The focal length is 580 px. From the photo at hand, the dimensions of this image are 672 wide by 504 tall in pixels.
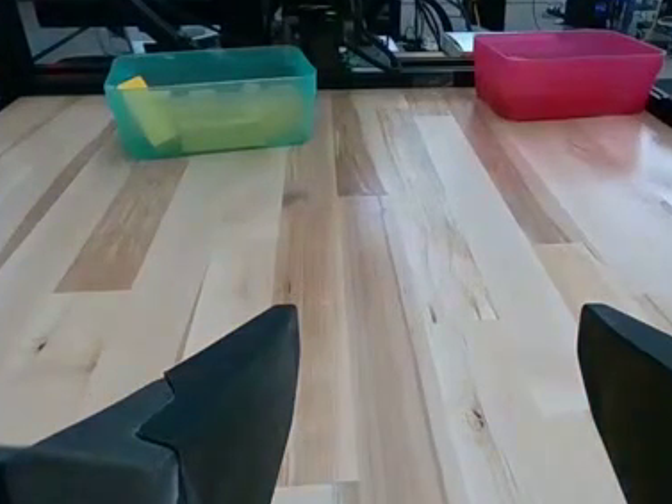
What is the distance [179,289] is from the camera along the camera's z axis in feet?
1.186

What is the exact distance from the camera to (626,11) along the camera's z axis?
398.7cm

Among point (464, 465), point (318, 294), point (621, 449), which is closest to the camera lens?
point (621, 449)

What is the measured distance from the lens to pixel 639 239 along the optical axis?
0.396 meters

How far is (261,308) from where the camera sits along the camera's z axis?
0.343 m

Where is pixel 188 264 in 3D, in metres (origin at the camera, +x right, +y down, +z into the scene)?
(-0.095, 0.008, 0.384)

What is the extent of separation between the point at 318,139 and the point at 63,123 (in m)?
0.271

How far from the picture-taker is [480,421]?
0.872 ft

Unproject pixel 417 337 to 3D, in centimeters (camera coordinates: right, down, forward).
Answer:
(4.6, 4.7, 31.7)

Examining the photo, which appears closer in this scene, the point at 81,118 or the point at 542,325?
the point at 542,325

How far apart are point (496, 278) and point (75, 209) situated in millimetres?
316

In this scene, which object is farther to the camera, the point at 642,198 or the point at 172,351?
the point at 642,198

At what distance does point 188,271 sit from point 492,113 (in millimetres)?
400

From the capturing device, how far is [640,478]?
0.271 ft

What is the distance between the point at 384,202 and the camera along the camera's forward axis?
452mm

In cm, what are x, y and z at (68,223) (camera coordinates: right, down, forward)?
(-19.3, -2.1, 43.4)

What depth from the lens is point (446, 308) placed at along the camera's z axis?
1.106 feet

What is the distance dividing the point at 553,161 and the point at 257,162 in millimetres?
269

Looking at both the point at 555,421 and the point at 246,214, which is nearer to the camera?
the point at 555,421

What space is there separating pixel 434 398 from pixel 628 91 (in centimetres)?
48.9

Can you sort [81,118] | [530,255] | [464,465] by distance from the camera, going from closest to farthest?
1. [464,465]
2. [530,255]
3. [81,118]

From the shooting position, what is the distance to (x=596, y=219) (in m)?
0.419

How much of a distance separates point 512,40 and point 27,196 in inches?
21.20
